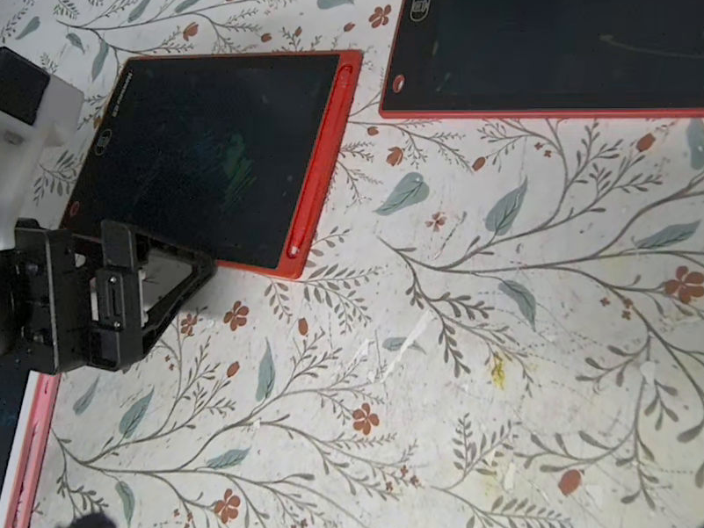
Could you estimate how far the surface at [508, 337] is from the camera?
27.8cm
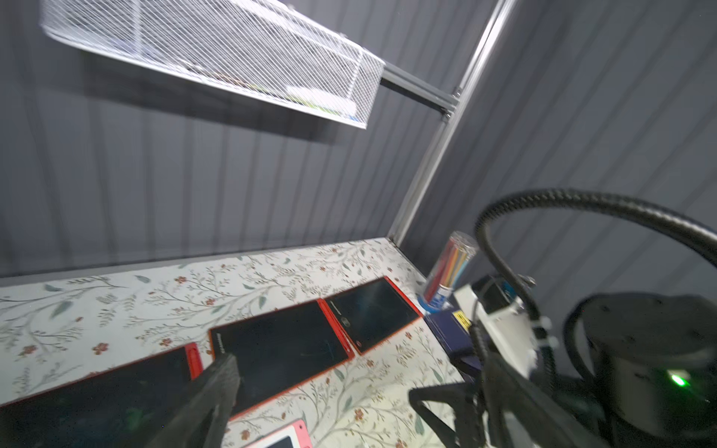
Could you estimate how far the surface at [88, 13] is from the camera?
23.2cm
